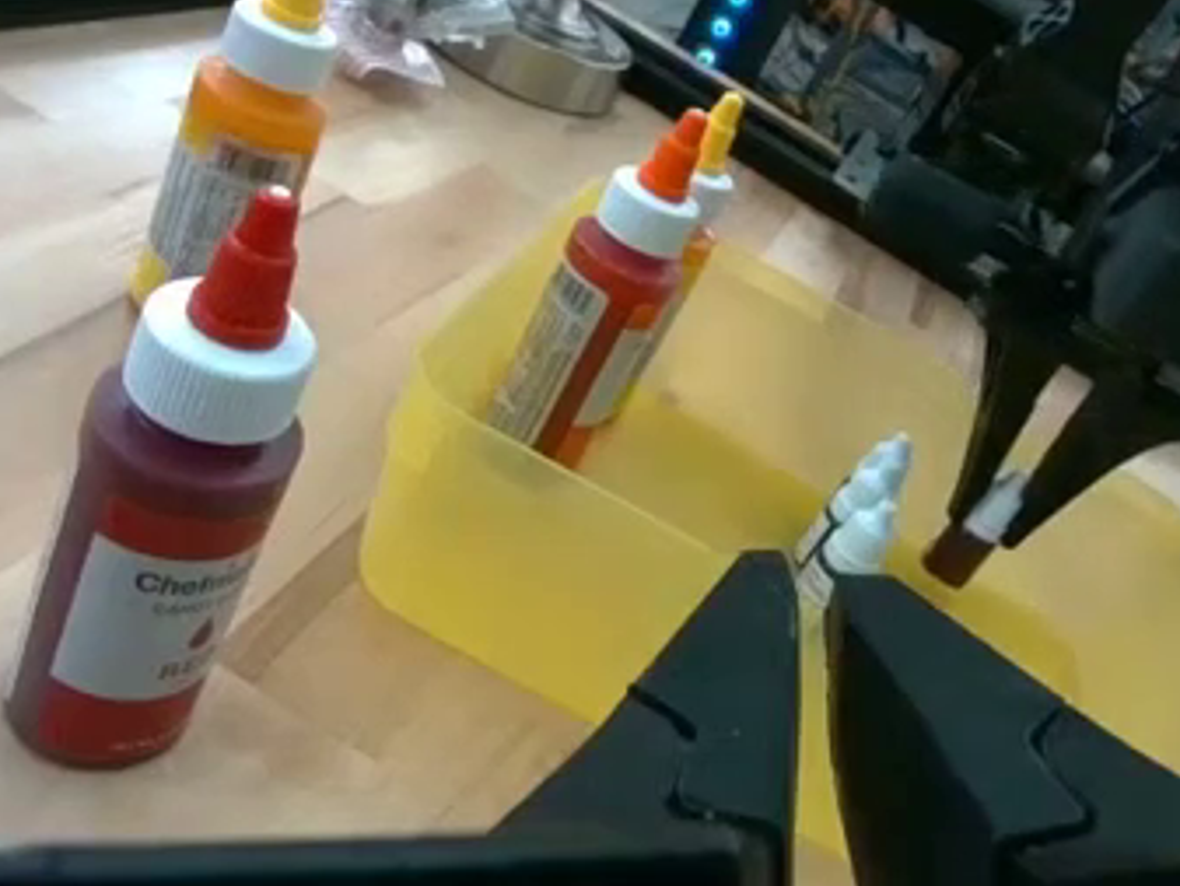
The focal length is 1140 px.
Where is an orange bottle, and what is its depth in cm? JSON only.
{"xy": [250, 117], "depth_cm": 30.8}
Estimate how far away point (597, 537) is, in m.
0.26
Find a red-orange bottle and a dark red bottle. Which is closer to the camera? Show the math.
Red-orange bottle: at (611, 292), depth ≈ 33.8 cm
Dark red bottle: at (180, 485), depth ≈ 18.8 cm
Compare the depths: 18.8 < 33.8
Closer: dark red bottle
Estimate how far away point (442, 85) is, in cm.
60.5
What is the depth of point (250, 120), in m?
0.31
